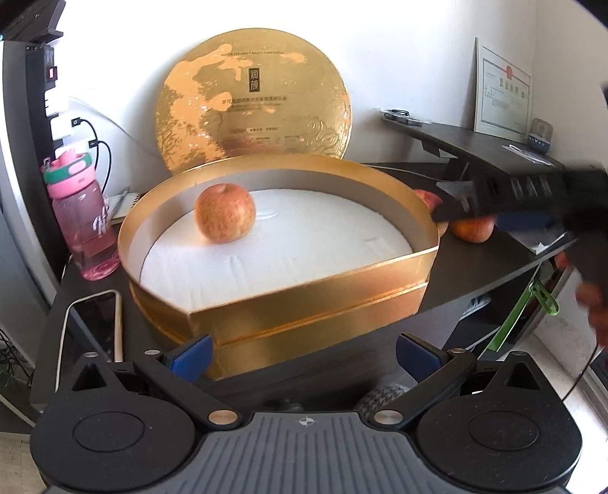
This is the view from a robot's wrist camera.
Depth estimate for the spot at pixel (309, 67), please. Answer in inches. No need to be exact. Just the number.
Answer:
17
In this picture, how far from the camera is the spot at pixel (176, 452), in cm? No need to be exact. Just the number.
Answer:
4
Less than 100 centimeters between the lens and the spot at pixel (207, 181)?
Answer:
Yes.
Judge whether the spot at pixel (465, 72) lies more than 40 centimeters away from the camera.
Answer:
Yes.
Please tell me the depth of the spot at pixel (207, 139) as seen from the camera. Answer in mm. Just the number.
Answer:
431
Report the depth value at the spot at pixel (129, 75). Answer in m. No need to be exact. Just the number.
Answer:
0.37
